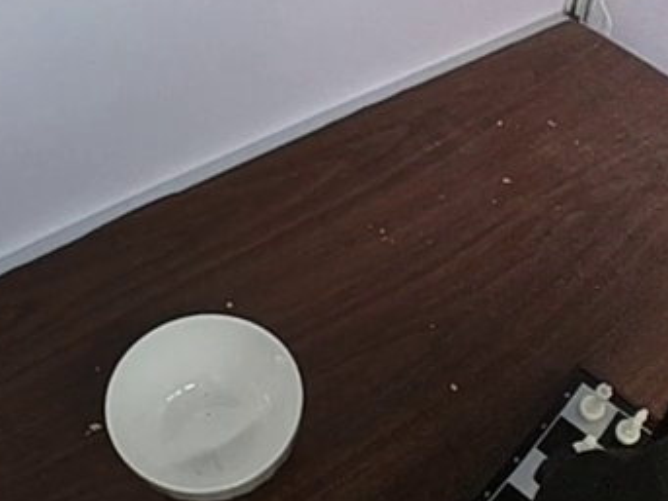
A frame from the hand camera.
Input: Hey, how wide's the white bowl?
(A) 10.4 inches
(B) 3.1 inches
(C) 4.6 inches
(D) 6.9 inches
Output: C
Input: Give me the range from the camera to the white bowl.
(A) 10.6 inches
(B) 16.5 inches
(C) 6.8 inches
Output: B
